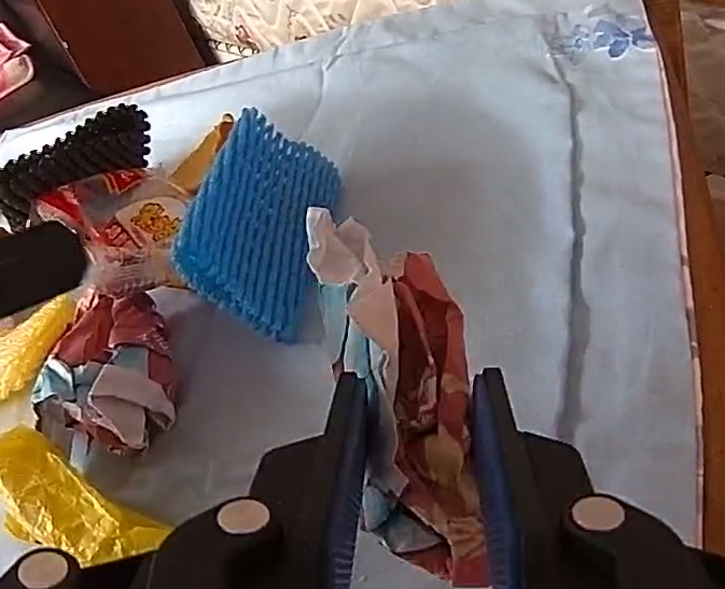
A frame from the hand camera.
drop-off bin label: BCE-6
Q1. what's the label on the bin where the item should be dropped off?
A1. the drop-off bin is labelled BCE-6.

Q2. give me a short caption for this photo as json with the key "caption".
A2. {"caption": "a gripper closing in on crumpled paper among scattered wrappers and netting"}

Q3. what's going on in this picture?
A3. a black gripper has its jaws around a crumpled piece of red and white paper over a pale blue cloth, with other wrappers, crumpled paper and foam netting lying to the left.

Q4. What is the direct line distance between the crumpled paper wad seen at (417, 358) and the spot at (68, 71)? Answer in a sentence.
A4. That's roughly 1023 mm.

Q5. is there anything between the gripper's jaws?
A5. yes, there's a crumpled piece of paper between them.

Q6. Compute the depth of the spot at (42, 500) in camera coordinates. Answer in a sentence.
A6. It's 188 mm away.

